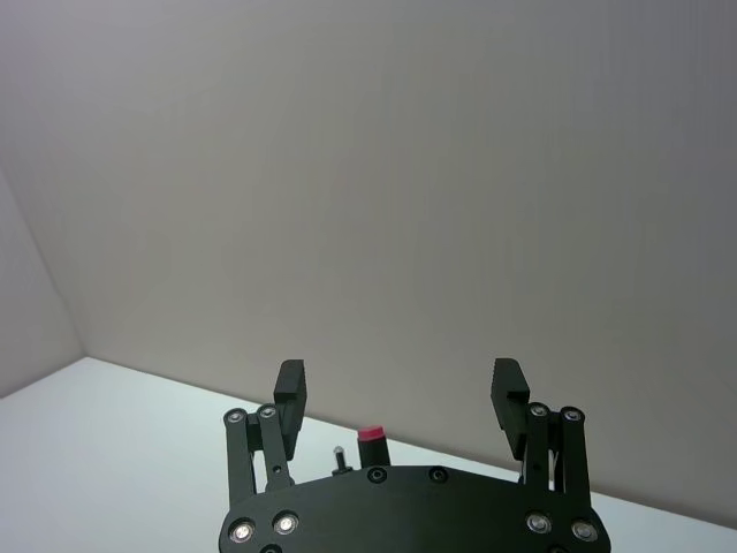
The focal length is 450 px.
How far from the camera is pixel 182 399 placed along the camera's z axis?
620 millimetres

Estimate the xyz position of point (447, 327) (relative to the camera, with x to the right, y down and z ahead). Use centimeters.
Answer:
(6.3, 4.2, 37.3)

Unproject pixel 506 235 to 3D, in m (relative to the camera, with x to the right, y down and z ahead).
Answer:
(0.094, -0.028, 0.314)

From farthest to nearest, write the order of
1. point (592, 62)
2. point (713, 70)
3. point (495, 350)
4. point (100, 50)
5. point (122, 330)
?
point (122, 330), point (100, 50), point (495, 350), point (592, 62), point (713, 70)

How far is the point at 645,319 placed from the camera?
286 millimetres

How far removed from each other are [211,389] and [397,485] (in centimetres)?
56.9

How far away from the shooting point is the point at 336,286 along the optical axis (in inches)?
16.64

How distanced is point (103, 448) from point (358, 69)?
20.63 inches

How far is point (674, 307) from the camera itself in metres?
0.274

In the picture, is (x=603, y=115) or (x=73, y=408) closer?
(x=603, y=115)

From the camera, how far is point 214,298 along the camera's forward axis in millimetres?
539

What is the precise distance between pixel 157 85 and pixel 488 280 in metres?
0.374

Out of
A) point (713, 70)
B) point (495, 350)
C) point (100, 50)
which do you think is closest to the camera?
point (713, 70)

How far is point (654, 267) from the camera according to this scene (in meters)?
0.272

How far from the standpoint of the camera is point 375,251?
15.04 inches

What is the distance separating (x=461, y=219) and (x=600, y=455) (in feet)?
0.690

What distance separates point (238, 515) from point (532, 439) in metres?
0.091

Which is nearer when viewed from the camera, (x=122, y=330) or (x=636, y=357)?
(x=636, y=357)

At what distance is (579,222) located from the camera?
0.934 ft

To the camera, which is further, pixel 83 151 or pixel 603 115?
pixel 83 151

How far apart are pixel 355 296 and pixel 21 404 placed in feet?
2.063

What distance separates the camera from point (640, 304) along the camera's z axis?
28.5 centimetres

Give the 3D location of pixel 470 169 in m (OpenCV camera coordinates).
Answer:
(0.068, -0.073, 0.310)
